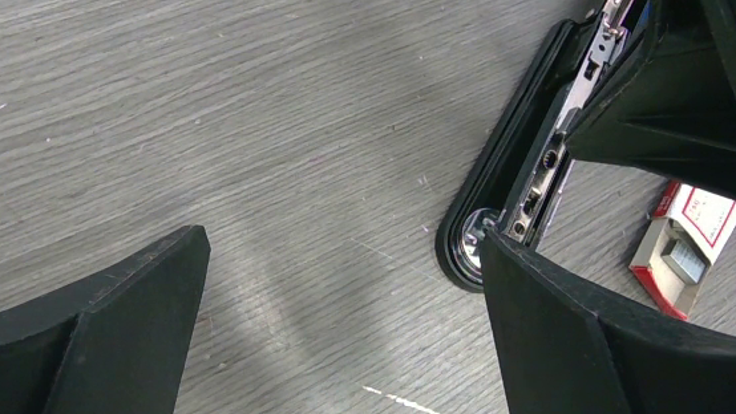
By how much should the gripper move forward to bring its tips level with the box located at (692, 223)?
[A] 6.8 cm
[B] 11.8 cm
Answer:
[A]
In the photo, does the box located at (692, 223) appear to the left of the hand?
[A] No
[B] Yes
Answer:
[A]
